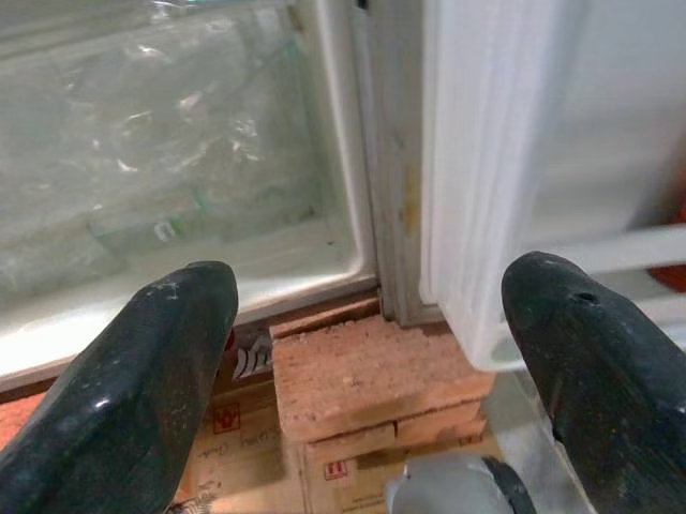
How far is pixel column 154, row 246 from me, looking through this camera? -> It's roughly 44.8 centimetres from the lens.
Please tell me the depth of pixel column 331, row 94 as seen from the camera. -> That's 28.8 centimetres.
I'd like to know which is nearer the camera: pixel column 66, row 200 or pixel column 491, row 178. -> That's pixel column 491, row 178.
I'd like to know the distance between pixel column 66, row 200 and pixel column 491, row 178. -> They're about 36.5 centimetres apart.
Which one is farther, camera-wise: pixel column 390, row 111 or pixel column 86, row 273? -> It would be pixel column 86, row 273.
